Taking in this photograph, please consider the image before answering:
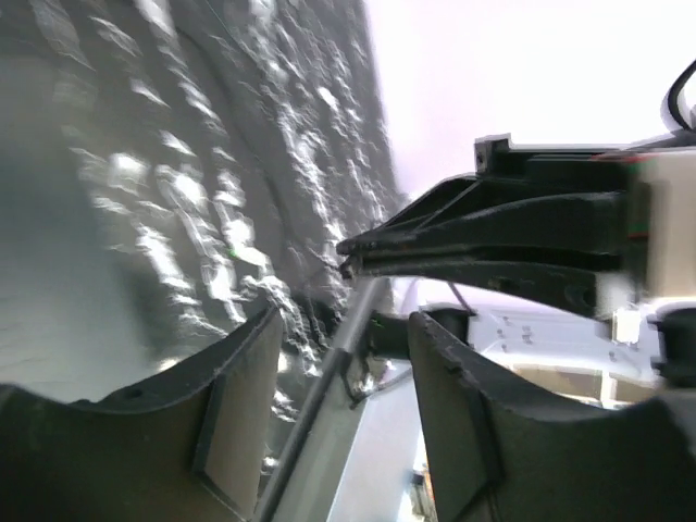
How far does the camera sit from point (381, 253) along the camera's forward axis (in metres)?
0.20

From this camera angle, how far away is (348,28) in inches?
20.57

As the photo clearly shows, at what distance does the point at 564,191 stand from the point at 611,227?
0.100 feet

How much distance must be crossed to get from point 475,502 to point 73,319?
18.4 centimetres

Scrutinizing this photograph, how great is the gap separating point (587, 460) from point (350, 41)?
0.57m

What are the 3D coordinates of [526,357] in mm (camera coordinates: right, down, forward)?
(202, 105, 481)

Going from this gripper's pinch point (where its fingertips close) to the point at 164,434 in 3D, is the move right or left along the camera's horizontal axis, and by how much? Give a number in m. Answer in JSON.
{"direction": "left", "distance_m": 0.023}

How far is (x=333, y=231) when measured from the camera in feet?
1.63

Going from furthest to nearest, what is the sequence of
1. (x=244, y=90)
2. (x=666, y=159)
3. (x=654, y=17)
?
(x=654, y=17) → (x=244, y=90) → (x=666, y=159)

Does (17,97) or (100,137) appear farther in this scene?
(100,137)

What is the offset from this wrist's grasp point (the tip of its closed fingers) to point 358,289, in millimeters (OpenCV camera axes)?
(14, 14, 425)

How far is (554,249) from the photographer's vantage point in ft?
0.56

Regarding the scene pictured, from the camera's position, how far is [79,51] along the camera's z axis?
8.32 inches

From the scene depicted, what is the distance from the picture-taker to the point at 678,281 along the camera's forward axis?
155 mm

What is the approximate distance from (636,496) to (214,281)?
0.30m

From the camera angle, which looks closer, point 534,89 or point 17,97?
point 17,97

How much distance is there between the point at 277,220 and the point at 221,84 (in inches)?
4.86

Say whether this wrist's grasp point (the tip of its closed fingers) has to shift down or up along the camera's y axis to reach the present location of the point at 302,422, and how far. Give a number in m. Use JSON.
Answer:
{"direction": "down", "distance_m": 0.145}

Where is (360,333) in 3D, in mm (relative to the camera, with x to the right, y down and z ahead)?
(15, 91, 567)

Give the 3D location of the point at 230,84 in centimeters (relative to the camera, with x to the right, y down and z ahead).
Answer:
(-9.0, -13.7, 31.8)

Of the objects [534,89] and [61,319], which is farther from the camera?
[534,89]

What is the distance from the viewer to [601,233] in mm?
153

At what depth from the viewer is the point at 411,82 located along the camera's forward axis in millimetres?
662

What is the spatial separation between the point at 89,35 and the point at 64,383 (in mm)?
173

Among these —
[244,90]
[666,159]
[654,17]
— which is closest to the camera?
[666,159]

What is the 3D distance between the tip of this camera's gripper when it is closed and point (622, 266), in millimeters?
106

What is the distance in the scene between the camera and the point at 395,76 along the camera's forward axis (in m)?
0.66
